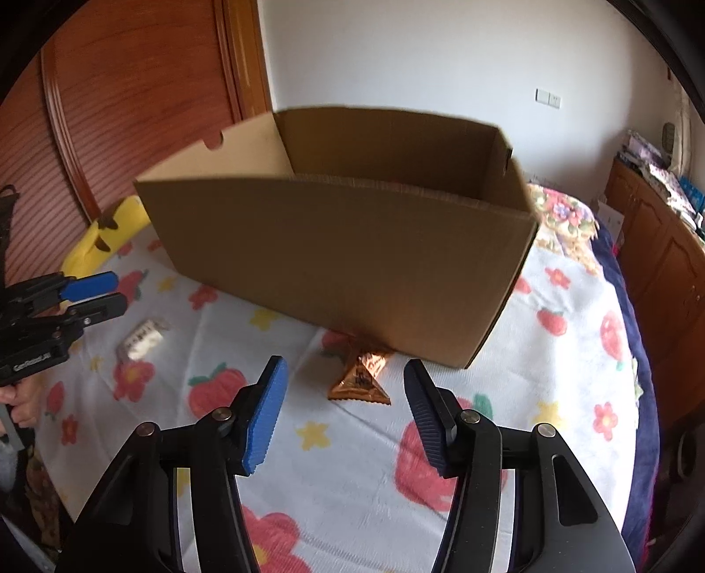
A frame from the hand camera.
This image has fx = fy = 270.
The distance from the camera to the open cardboard box near (x=344, y=256) is 139 mm.
The estimated depth of the orange foil snack near (x=359, y=384) from the camera is 151 mm.
From the lens, point (x=199, y=94) is about 669 mm away.
Point (x=488, y=371) and the open cardboard box near (x=344, y=256) sit about 131 mm from each other.
Point (x=439, y=415) has a depth from the camera of 76 mm.
From the lens, point (x=210, y=304) is about 231 mm away.
The range from the camera to point (x=205, y=282) is 244 mm.
